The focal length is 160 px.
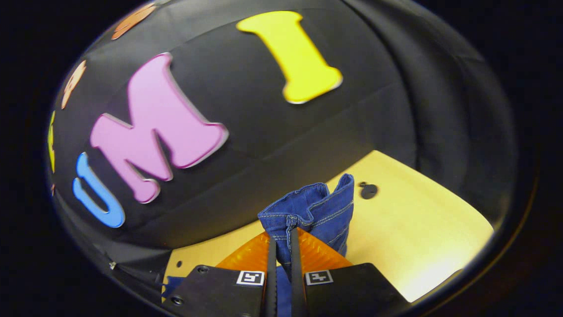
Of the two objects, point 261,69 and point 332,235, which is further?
point 261,69

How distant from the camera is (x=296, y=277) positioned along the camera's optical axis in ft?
0.20

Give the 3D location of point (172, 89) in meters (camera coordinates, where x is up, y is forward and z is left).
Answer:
(0.161, 0.239, 0.224)

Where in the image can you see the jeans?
[310, 214]

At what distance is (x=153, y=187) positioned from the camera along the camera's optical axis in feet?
1.06

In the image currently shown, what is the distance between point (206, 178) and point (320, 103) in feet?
1.13

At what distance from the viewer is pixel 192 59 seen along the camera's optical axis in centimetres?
22.3

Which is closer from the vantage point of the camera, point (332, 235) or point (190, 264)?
point (332, 235)

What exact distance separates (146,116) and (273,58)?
310 millimetres

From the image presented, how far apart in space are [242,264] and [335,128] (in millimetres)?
400

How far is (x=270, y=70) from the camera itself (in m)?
0.28

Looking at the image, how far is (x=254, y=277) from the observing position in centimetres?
5.6

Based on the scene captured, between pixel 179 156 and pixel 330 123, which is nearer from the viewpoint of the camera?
pixel 179 156

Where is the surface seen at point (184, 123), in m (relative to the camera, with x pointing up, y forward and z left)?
(0.084, 0.280, 0.204)

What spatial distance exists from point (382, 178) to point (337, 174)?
157mm

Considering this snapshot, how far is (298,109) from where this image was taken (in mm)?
340

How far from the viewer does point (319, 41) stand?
0.27 meters

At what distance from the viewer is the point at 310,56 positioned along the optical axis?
283 millimetres
